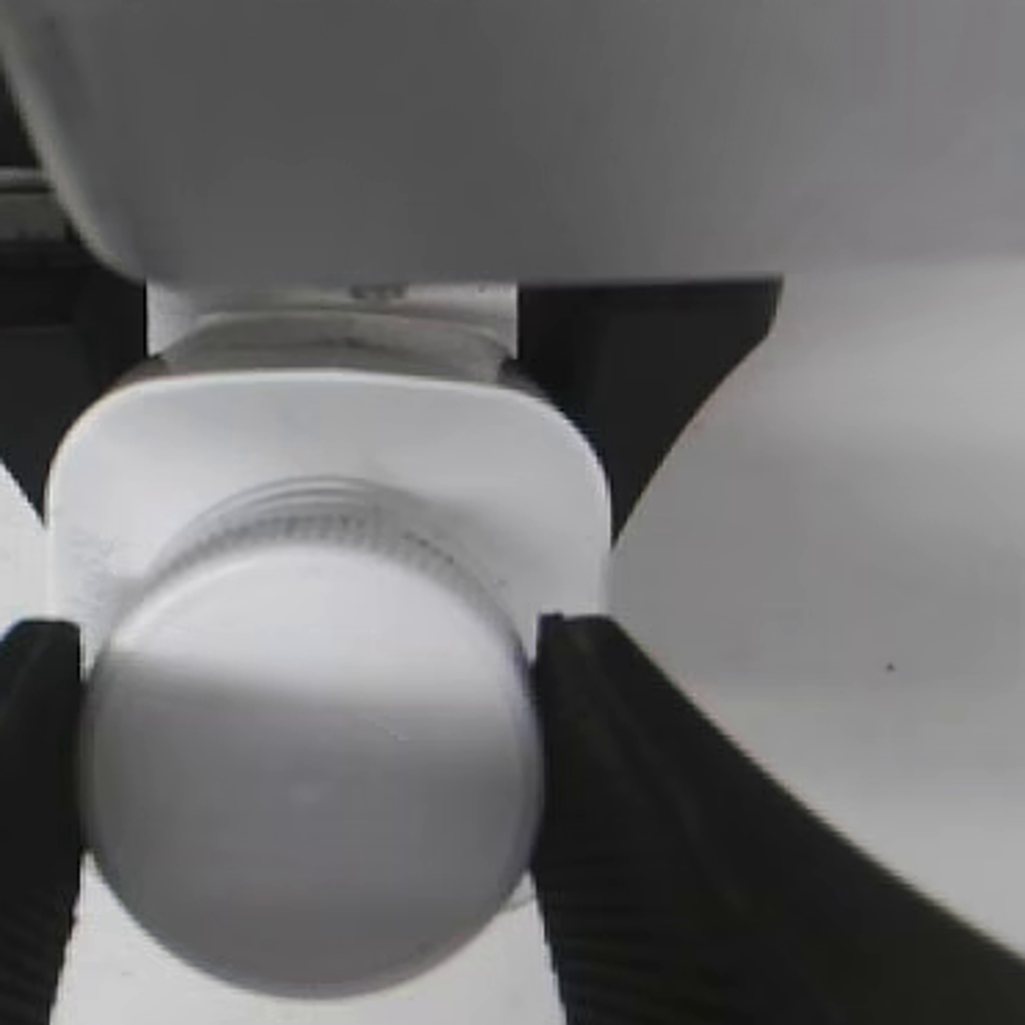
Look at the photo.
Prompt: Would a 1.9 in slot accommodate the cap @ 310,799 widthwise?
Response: Yes.

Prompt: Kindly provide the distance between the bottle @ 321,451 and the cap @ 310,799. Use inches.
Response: Roughly 1.4 in.

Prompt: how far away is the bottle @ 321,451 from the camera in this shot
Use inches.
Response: Roughly 5.0 in.

